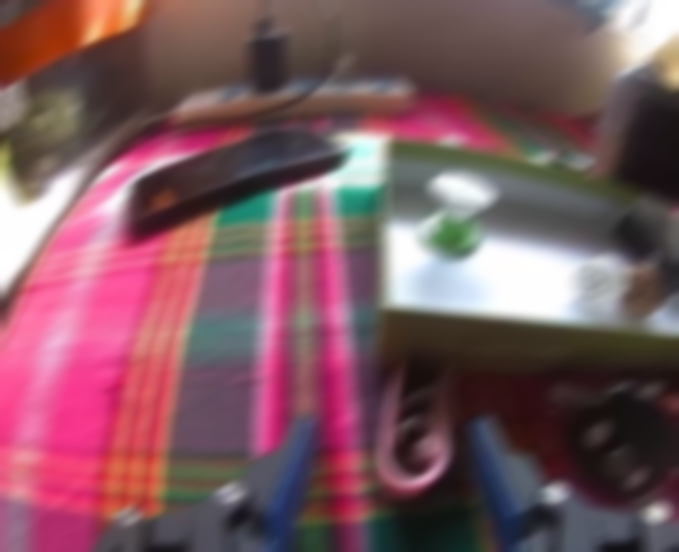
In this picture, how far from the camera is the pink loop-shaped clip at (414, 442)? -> 0.118 meters
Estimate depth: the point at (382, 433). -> 0.115 meters
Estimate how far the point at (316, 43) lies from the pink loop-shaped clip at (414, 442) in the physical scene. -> 0.516 meters
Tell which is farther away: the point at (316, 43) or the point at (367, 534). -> the point at (316, 43)
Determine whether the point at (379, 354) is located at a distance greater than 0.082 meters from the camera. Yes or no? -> yes
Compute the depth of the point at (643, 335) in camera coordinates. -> 0.107 meters
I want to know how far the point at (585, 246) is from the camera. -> 0.202 meters
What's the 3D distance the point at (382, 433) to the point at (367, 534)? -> 0.036 meters
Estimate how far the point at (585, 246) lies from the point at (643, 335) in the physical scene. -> 0.112 meters
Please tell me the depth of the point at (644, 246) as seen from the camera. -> 0.184 meters
